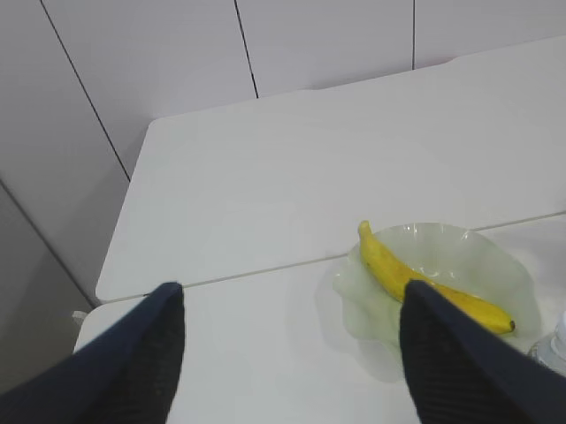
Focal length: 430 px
**I need to line up with the bottle near (549, 351). How far sideways? Reply in plain English.**
To be in line with the bottle near (549, 351), the fingertips should slide 19.5 cm right.

**Does the banana near (390, 271) lie left or right of the jaws? Reply in plain English.**
Compared with the jaws, the banana near (390, 271) is off to the right.

**distance from camera to the bottle near (549, 351)? Reply in plain English.**
Along the camera's viewing axis, the bottle near (549, 351) is 32.6 cm out.

**Along the tool's pointing axis, how far past the tip is the banana near (390, 271)? Reply in plain English.**
Only counting the approach direction, the banana near (390, 271) is forward of the fingertip plane by 37.5 cm.

